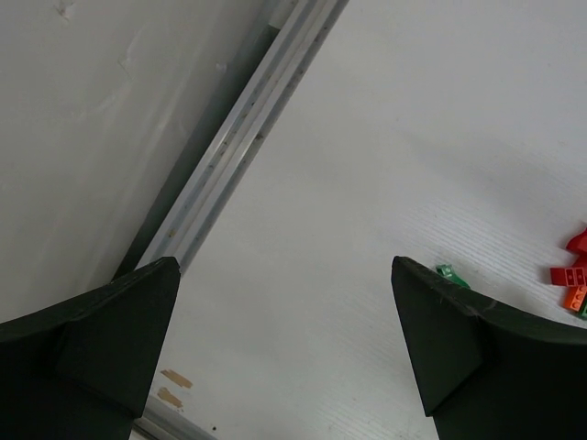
<question>Now determine: pixel (446, 316) or the metal rail @ (238, 147), which is farther from the camera? Use a full sentence.</question>
<answer>Of pixel (446, 316) and the metal rail @ (238, 147), the one with the larger depth is the metal rail @ (238, 147).</answer>
<question>distance from camera to pixel (466, 115)? Use a full sentence.</question>
<answer>From the viewpoint of this photo, pixel (466, 115) is 34.2 centimeters away.</answer>
<question>i need the depth for pixel (371, 360)
Use a full sentence.</question>
<answer>Pixel (371, 360) has a depth from the camera of 32.3 centimeters.</answer>
<question>Along the viewing direction, how far away is pixel (247, 245)? Use a full sentence.</question>
<answer>Pixel (247, 245) lies at roughly 34.1 centimeters from the camera.</answer>
<question>depth from camera for pixel (380, 90)
Use a full sentence.</question>
<answer>The distance between the camera and pixel (380, 90) comes out to 35.0 centimeters.</answer>
